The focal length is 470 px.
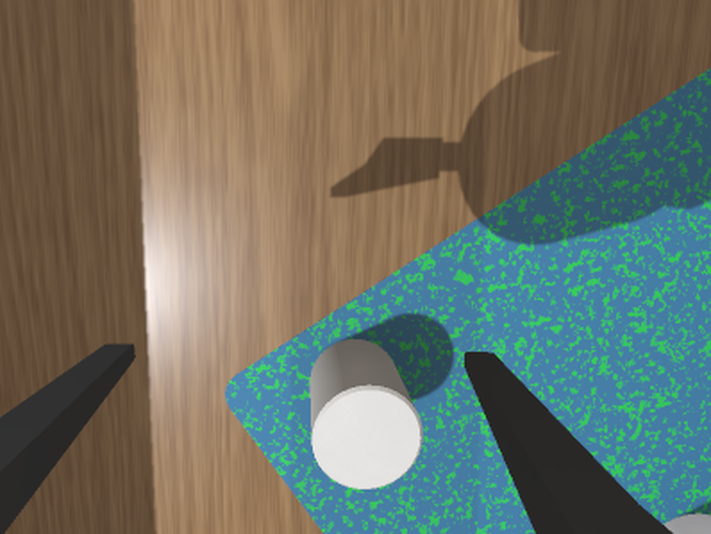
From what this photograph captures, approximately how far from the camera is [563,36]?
223 millimetres

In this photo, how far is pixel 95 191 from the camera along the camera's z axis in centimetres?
21.3

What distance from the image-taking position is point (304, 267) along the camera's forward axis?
231 mm

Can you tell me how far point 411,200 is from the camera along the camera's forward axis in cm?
23.0

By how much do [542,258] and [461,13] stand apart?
0.125 metres

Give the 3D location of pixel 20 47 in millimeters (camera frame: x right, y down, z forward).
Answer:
(-148, -98, 197)

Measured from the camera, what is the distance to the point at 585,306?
251mm

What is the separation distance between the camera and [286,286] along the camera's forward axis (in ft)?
0.760

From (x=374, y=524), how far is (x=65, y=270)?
0.206 m

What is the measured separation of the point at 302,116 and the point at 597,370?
0.202m

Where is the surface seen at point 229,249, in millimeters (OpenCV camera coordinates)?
(-61, -9, 225)

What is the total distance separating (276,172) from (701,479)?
0.289 meters

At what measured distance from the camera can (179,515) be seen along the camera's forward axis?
0.249m

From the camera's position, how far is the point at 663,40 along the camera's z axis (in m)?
0.228
